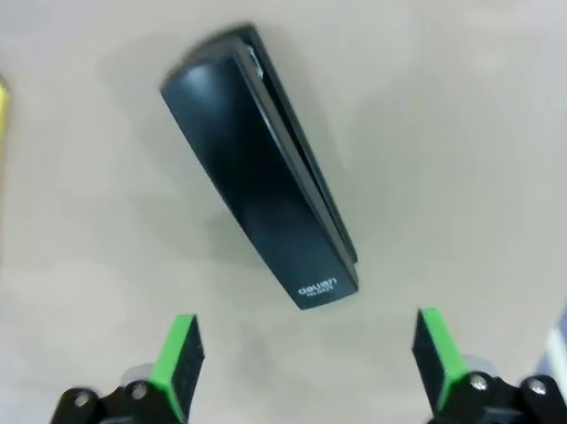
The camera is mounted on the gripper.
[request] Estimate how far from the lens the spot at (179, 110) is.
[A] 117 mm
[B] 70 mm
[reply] A
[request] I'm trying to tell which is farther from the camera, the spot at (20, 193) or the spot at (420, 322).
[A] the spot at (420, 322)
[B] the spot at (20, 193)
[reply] B
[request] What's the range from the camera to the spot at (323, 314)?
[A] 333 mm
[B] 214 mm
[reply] B
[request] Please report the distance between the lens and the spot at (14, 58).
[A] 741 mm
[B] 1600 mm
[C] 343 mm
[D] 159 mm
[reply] D
